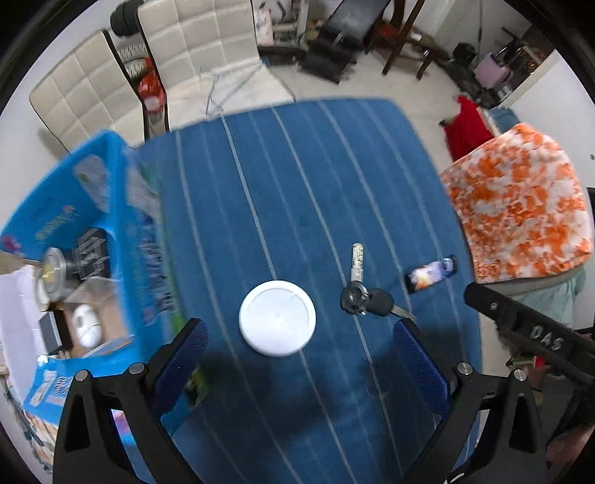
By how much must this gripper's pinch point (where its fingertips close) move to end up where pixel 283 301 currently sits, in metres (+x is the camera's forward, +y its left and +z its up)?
(0.065, 0.014, -0.008)

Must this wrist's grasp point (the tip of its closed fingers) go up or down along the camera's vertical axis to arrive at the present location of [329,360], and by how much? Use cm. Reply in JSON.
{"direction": "down", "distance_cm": 8.1}

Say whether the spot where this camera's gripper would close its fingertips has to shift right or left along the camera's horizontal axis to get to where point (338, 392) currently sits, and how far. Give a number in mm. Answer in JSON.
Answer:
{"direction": "right", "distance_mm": 44}

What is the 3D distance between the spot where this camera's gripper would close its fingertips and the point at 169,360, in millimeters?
78

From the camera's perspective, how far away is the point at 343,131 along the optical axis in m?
0.27

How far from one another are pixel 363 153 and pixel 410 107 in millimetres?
1526

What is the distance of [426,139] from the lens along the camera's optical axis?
120.3cm

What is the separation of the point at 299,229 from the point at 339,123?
0.16 metres

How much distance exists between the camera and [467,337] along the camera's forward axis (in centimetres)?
24.1

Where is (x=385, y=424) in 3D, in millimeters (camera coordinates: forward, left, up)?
(213, -109, -217)

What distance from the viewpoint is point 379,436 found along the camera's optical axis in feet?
0.68

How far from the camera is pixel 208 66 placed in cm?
61.3

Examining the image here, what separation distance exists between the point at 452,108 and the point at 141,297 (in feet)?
7.42

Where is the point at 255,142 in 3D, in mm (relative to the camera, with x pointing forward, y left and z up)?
(256, 55, 137)

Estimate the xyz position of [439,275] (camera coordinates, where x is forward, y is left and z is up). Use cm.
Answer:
(24.1, -17.2, -2.8)

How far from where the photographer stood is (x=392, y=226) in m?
0.26

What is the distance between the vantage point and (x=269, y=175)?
0.823ft

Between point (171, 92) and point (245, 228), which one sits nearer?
point (245, 228)

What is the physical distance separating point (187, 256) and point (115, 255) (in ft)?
0.37

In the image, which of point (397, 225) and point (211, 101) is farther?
point (211, 101)

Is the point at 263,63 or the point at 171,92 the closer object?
the point at 171,92

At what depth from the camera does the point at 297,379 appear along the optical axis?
8.53 inches

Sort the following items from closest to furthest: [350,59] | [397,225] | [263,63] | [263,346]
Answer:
[263,346], [397,225], [263,63], [350,59]

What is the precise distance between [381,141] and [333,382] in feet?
1.02

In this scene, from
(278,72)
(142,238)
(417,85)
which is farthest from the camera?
(417,85)

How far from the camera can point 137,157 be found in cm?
16.7

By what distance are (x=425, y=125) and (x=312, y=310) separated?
1644 mm
